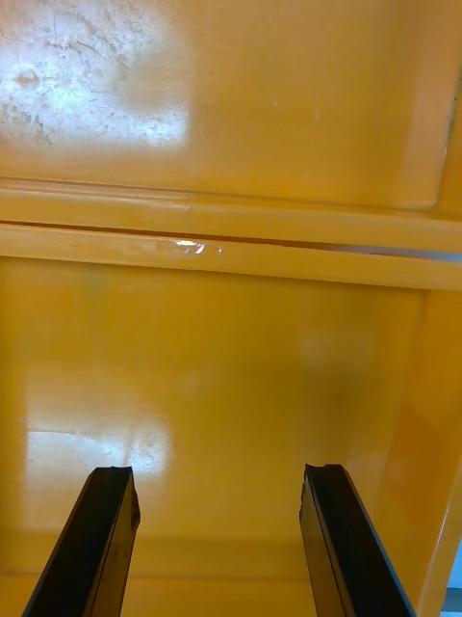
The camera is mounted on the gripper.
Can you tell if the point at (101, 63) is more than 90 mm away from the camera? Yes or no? yes
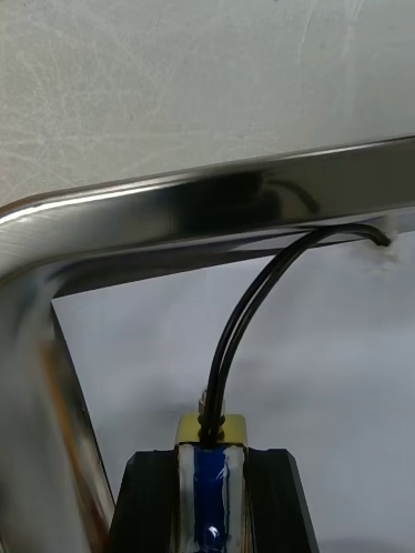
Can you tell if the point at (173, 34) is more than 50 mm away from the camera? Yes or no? yes
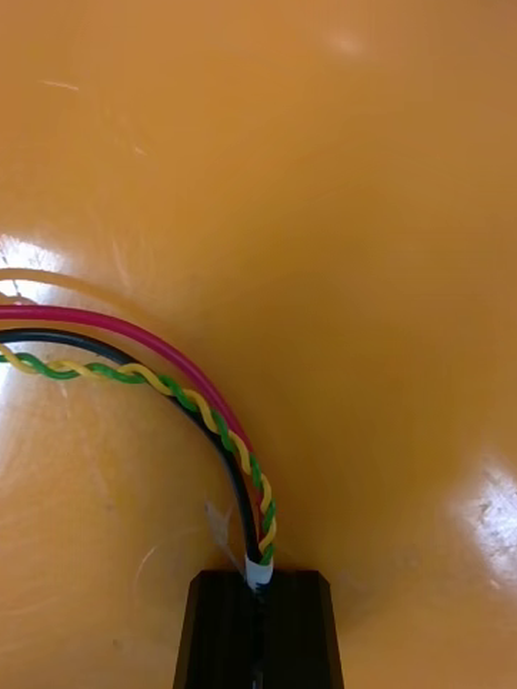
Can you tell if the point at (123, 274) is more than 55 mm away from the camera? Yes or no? yes
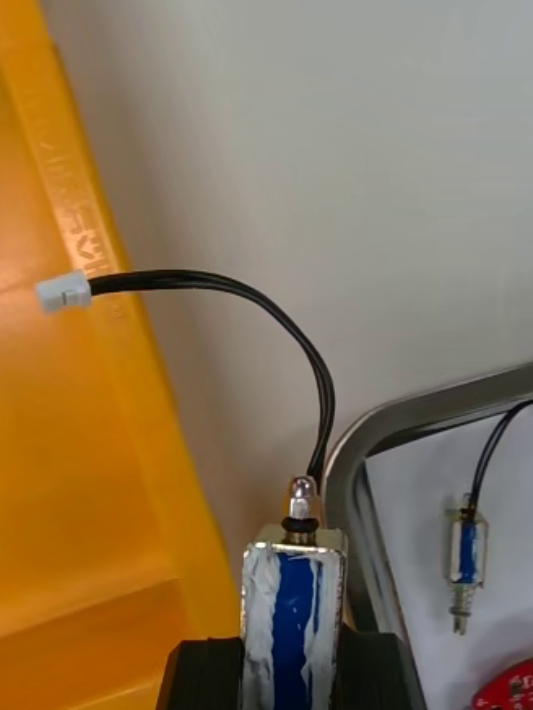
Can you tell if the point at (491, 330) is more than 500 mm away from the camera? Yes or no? no
